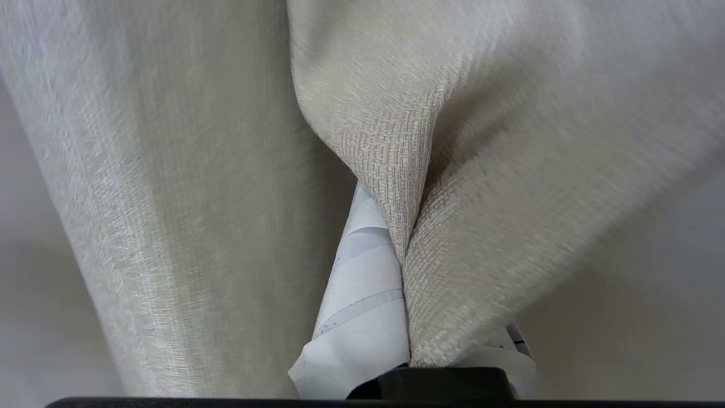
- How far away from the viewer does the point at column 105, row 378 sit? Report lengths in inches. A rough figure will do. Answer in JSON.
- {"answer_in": 21}
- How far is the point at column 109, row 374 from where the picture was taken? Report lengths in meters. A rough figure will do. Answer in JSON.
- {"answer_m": 0.54}
